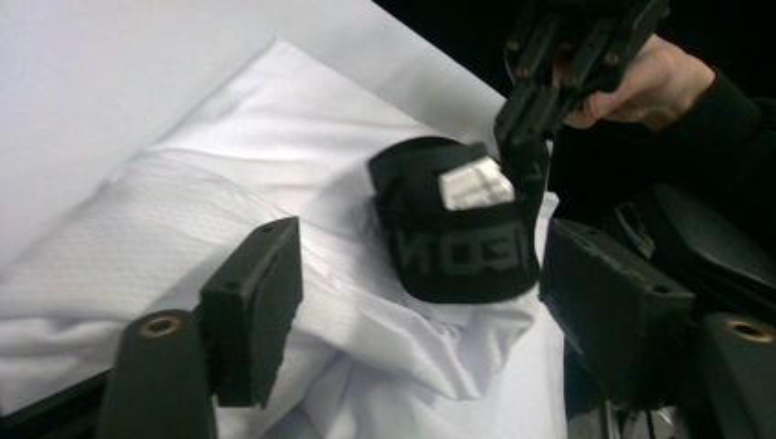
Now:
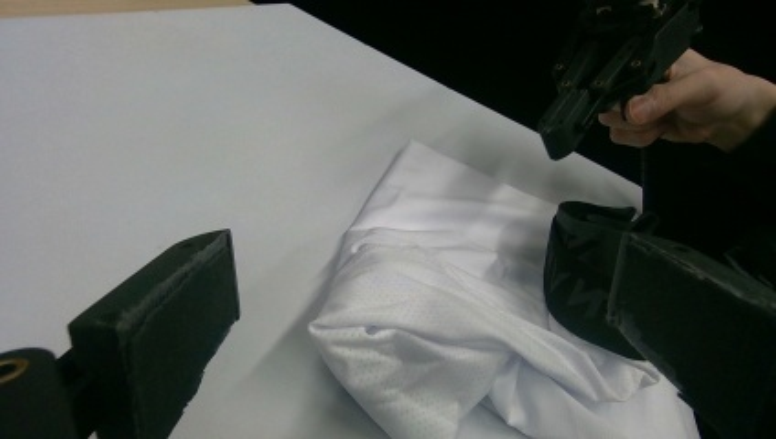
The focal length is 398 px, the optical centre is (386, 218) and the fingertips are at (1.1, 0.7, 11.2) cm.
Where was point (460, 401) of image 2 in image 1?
[249, 420]
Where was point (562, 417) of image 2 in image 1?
[404, 428]
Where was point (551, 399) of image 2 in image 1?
[391, 403]
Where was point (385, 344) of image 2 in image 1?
[85, 350]
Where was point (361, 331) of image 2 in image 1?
[33, 328]
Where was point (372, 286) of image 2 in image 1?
[87, 241]
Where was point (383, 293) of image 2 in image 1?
[104, 255]
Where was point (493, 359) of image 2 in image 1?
[309, 359]
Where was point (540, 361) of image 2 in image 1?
[380, 355]
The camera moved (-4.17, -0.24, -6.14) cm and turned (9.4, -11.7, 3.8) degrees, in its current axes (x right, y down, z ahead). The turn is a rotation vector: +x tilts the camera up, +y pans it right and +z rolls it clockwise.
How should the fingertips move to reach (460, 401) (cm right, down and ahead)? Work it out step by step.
In image 1: (249, 420)
Lens distortion: small
Corrected for the turn = (249, 420) rotated by (-9.4, 11.7, -3.8) degrees = (342, 505)
Disparity in x = 342 − 460 = -118 px
Pixels from centre = 342 − 386 = -44 px
Depth = (focal length × move right − pixels from centre × move ahead) / disparity = (398 × (-4.17) − (-44) × (-6.14)) / (-118) = (-1659.66 − 270.16) / (-118) = -1929.82 / (-118) = 16.4 cm
Right of the camera = (x − centre x) × depth / focal length = (460 − 386) × 16.4 / 398 = 3.0 cm
Down from the camera = (y − centre y) × depth / focal length = (401 − 218) × 16.4 / 398 = 7.5 cm
Offset = (right, down, depth) − fingertips = (3.0, 7.5, 16.4) − (1.1, 0.7, 11.2) = (1.9, 6.8, 5.2) cm
Between the fingers? no
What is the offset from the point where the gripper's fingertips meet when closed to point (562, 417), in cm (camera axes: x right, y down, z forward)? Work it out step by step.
In image 1: (404, 428)
Lens distortion: small
Corrected for the turn = (404, 428) rotated by (-9.4, 11.7, -3.8) degrees = (513, 526)
Disparity in y = 526 − 417 = 109 px
Pixels from centre = 526 − 218 = 308 px
Depth = (focal length × move down − pixels from centre × move ahead) / disparity = (398 × (-0.24) − 308 × (-6.14)) / 109 = (-95.52 − (-1891.12)) / 109 = 1795.6 / 109 = 16.5 cm
Right of the camera ≈ 7.4 cm
Down from the camera ≈ 8.4 cm
Offset = (right, down, depth) − fingertips = (7.4, 8.4, 16.5) − (1.1, 0.7, 11.2) = (6.3, 7.7, 5.3) cm
Between the fingers? no
